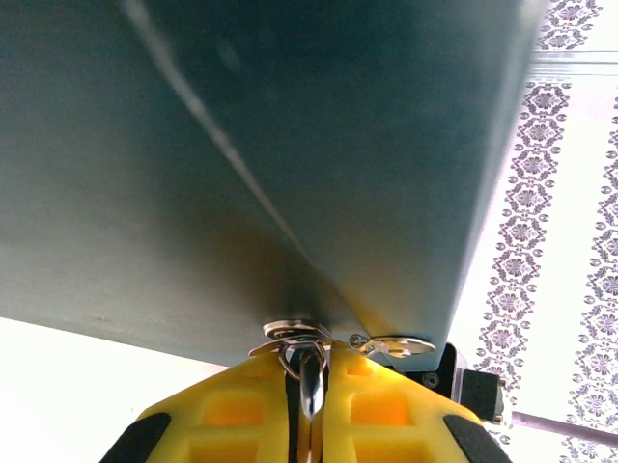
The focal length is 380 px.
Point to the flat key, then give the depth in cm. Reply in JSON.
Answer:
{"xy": [394, 344], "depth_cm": 9.3}

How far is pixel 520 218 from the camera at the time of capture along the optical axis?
0.64 meters

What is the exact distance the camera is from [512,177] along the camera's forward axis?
2.146ft

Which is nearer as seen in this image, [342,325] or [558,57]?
[342,325]

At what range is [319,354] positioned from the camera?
0.08 metres

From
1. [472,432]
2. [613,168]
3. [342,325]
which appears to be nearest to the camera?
[472,432]

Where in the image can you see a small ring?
(290, 333)

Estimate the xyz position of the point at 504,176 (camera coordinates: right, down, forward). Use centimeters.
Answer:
(35.3, -10.3, 65.9)

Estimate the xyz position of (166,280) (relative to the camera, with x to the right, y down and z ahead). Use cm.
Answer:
(-2.9, 1.0, 7.9)

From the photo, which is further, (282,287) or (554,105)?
(554,105)

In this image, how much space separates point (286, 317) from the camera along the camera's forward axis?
0.09 metres

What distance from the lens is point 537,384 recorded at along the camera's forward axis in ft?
1.90

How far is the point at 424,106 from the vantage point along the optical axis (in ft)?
0.12

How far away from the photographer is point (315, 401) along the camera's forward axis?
0.229 ft

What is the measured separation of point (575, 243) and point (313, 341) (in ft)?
2.21

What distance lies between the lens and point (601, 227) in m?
0.59

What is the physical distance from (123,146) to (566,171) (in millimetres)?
748

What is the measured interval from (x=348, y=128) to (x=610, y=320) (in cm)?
71.1

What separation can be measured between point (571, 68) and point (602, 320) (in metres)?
0.42
